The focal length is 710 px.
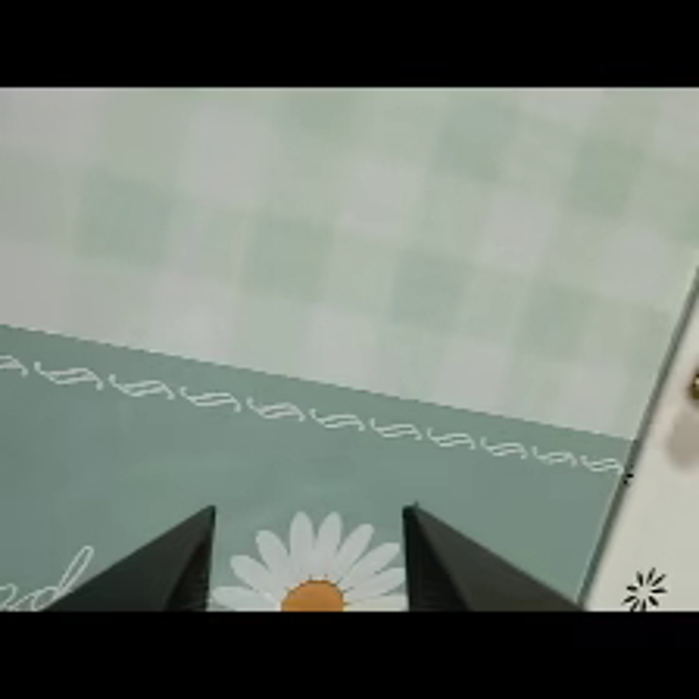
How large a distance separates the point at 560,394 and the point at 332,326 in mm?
153

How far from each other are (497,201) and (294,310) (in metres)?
0.12

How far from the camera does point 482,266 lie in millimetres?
395

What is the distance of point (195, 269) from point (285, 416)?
93 millimetres

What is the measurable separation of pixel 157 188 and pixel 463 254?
6.52 inches

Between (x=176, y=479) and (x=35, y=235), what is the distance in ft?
0.47

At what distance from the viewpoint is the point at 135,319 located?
354 millimetres

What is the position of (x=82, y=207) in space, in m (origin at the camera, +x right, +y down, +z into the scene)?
(-0.103, -0.085, 0.334)

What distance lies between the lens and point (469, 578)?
0.15 m

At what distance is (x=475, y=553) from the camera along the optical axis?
161 millimetres

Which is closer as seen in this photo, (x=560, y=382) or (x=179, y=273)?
(x=179, y=273)

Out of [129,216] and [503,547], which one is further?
[503,547]

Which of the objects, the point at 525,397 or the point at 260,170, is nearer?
the point at 260,170

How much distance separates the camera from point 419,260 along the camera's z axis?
1.262ft

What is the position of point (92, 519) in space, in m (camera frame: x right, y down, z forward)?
(-0.111, 0.069, 0.376)

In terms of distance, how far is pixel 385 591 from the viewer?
0.44 meters

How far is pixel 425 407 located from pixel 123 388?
17.0 centimetres

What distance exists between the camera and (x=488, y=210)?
1.266 ft

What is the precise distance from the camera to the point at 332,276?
0.38m

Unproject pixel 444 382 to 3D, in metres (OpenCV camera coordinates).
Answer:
(0.081, -0.004, 0.410)

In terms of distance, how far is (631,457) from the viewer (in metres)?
0.46
